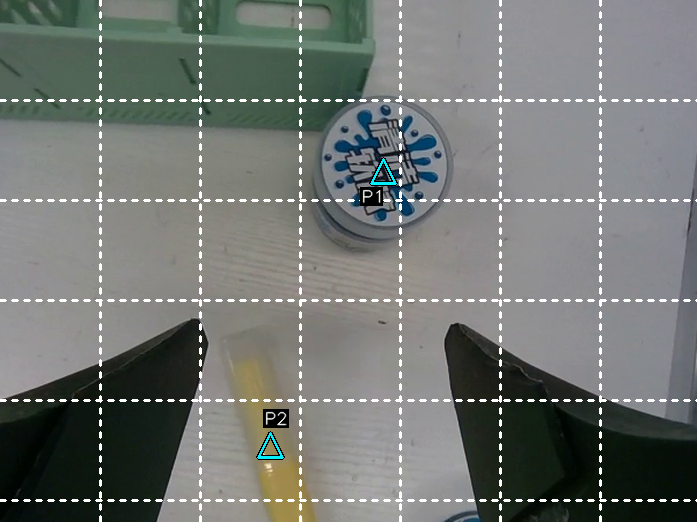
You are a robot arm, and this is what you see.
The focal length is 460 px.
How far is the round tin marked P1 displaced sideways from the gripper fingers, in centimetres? Something like 2.4 cm to the right.
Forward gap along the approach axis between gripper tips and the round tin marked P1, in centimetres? 8.2 cm ahead.
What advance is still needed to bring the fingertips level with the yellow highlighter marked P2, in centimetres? 0.5 cm ahead.
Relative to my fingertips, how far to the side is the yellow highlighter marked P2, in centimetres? Estimate: 3.3 cm to the left.
